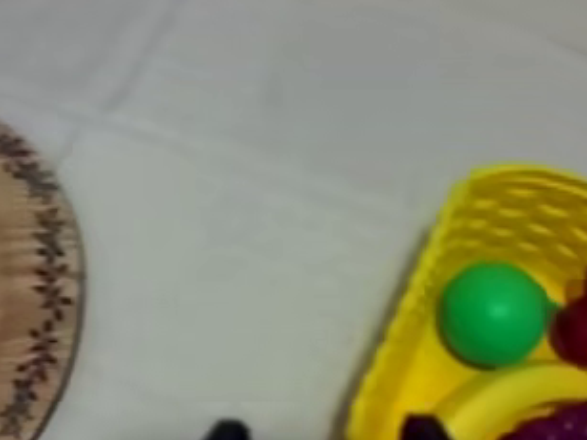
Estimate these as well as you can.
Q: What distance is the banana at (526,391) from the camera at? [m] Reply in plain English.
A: The banana at (526,391) has a depth from the camera of 0.407 metres.
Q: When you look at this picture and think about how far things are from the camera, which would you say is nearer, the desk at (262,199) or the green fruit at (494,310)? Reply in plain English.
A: Of the two, the desk at (262,199) and the green fruit at (494,310), the one nearest the camera is the green fruit.
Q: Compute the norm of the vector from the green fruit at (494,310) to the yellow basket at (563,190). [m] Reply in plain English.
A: The straight-line distance between the green fruit at (494,310) and the yellow basket at (563,190) is 0.079 metres.
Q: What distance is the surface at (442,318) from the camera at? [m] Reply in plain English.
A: In camera coordinates, the surface at (442,318) has a depth of 0.431 metres.
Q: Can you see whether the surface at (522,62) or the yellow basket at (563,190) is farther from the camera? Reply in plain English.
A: Comparing the surface at (522,62) with the yellow basket at (563,190), the object at greater depth is the surface at (522,62).
